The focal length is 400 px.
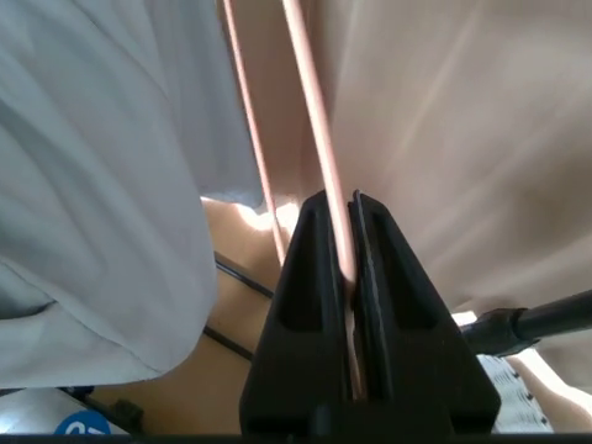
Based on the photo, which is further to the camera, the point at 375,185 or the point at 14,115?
the point at 375,185

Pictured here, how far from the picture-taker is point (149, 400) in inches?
36.71

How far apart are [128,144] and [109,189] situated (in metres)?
0.04

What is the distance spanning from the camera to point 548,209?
578 mm

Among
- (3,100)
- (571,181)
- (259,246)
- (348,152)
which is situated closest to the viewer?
(3,100)

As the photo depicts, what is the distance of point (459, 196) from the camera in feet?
2.19

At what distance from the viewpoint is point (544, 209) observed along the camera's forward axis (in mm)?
582

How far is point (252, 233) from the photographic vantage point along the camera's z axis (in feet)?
3.58

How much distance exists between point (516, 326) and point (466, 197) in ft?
1.37

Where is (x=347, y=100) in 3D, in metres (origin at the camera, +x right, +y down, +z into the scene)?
(0.082, -0.194, 0.636)

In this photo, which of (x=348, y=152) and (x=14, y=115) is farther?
(x=348, y=152)

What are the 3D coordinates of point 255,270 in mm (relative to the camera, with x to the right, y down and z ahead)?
(-104, 126, 1061)

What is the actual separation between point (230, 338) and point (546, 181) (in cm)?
77.4

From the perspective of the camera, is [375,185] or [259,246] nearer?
[375,185]

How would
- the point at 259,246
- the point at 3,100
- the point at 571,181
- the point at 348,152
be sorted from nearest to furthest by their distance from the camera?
the point at 3,100 → the point at 571,181 → the point at 348,152 → the point at 259,246

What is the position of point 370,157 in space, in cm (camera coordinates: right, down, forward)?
(13.4, -11.7, 71.4)

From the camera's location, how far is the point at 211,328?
1008mm

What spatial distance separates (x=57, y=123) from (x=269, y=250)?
0.83m

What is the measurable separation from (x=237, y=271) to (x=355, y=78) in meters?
0.63

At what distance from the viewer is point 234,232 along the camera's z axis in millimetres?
1089

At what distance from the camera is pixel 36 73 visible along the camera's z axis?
25.7cm

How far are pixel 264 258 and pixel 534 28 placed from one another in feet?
2.63

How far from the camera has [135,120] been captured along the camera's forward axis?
32.3 centimetres
